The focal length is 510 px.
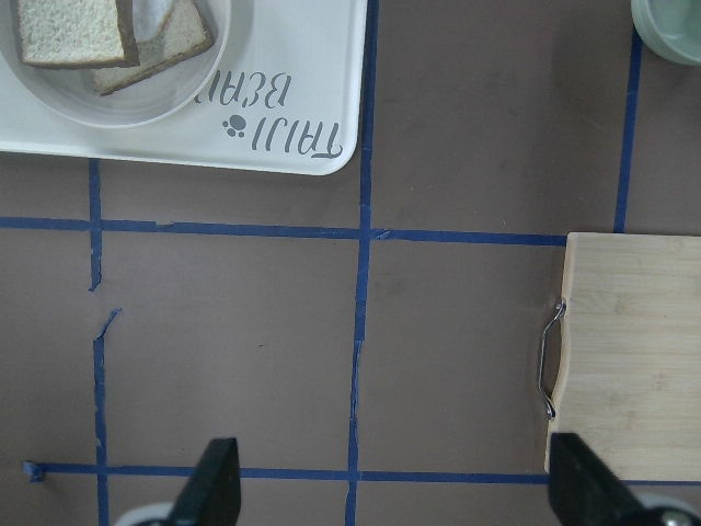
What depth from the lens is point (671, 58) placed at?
0.434m

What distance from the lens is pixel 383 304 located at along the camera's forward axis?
0.475 m

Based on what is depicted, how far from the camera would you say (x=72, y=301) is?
18.25 inches

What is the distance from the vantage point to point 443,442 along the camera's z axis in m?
0.495

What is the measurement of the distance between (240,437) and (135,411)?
0.102 meters

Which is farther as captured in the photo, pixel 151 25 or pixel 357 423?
pixel 357 423

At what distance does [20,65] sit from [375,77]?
305 mm

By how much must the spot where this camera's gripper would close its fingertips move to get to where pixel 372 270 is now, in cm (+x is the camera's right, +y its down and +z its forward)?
(0.7, -5.1, 31.1)

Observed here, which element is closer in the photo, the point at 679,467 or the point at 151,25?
the point at 151,25

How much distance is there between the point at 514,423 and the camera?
494 mm

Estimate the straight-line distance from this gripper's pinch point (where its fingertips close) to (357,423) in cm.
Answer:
34.4

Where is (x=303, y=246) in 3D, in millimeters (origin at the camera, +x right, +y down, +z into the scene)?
(-45, -16, 466)

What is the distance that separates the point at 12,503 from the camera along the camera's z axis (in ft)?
1.617

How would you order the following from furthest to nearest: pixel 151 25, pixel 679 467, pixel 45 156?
pixel 679 467
pixel 45 156
pixel 151 25

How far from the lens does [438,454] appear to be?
497mm

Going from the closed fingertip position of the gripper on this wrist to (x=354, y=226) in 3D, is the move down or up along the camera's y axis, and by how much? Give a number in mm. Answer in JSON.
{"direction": "up", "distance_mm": 91}

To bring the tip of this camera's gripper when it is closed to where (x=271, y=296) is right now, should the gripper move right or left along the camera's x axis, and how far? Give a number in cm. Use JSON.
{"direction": "left", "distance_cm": 8.7}

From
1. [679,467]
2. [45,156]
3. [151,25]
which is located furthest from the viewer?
[679,467]

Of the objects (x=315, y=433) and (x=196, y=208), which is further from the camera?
(x=315, y=433)

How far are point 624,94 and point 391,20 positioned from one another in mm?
219

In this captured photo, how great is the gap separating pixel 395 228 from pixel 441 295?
0.076m

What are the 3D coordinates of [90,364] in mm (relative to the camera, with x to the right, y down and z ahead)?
(-244, 94, 473)

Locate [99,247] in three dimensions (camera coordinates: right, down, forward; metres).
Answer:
(-0.229, -0.014, 0.459)

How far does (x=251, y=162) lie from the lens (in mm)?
452

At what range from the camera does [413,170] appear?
18.08 inches

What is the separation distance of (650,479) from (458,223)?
12.28 inches

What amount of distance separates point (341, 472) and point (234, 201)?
28.0cm
